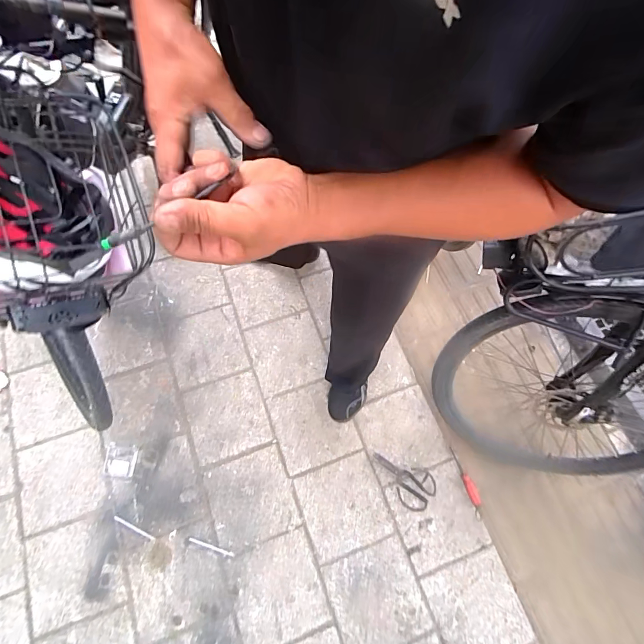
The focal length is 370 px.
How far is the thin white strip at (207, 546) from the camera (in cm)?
104.8
